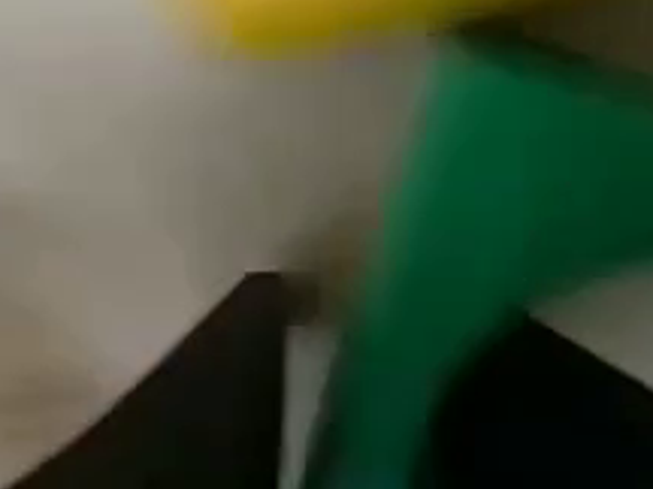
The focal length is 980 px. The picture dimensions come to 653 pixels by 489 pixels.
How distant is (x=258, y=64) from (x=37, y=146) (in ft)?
0.089

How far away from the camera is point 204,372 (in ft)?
0.265

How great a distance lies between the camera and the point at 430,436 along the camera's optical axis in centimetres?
8.6

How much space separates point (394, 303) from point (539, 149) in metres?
0.017

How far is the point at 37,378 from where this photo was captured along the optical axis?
0.118 metres

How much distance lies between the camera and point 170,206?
0.358 ft

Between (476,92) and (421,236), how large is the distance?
0.041 ft

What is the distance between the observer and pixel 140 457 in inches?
2.61

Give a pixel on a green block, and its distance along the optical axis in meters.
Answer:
[594,176], 0.081 meters

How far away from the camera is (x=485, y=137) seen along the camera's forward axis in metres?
0.078

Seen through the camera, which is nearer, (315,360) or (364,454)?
(364,454)

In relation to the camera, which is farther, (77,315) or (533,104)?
(77,315)

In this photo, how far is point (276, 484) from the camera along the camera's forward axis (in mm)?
90

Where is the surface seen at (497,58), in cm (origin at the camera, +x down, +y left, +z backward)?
(-1.5, -1.4, -8.1)

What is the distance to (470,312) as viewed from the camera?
8.3 centimetres

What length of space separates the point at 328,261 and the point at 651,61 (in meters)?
0.039

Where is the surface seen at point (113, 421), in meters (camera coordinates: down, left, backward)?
(0.013, 0.016, -0.072)
